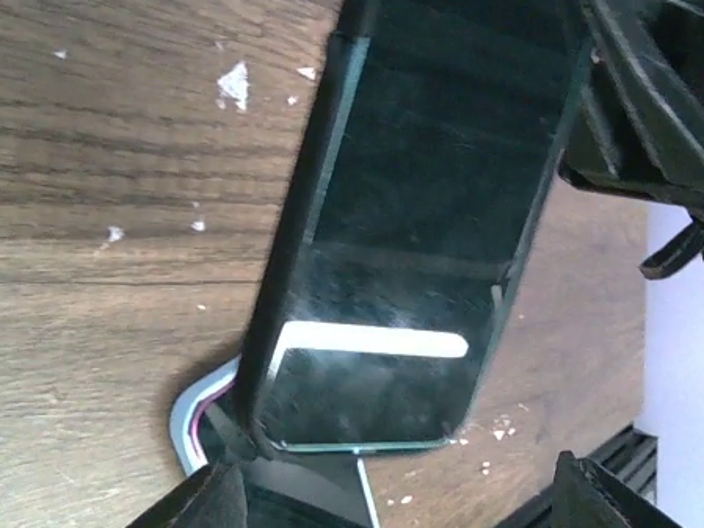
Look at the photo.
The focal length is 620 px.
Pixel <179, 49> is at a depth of 8.9 inches.
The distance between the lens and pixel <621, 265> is 25.0 inches.
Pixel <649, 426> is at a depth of 29.7 inches.
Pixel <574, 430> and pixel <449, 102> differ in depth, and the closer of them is pixel <449, 102>.
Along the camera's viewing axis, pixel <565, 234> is 20.1 inches out.
